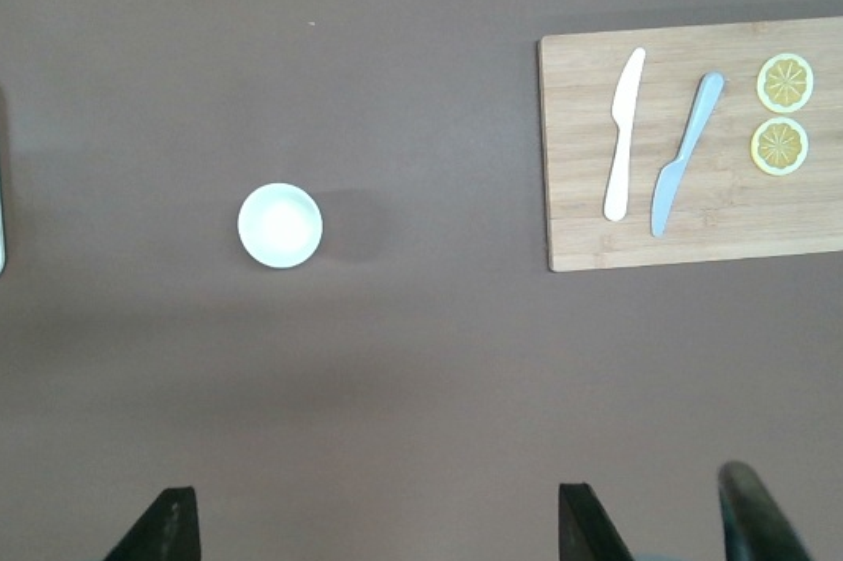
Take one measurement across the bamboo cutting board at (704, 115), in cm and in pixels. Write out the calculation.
Real size ≈ 23.7 cm
Opposite edges: (699, 27), (713, 259)
Size in pixels = √((713 − 699)² + (259 − 27)²) = 232 px
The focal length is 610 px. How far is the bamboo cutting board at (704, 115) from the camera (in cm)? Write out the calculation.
Depth = focal length × real size / size in pixels = 610 × 23.7 / 232 = 62.3 cm
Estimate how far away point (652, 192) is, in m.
0.628
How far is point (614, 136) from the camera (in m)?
0.621
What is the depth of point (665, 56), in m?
0.614
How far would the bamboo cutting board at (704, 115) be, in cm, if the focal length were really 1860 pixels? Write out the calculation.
Depth = focal length × real size / size in pixels = 1860 × 23.7 / 232 = 190.0 cm
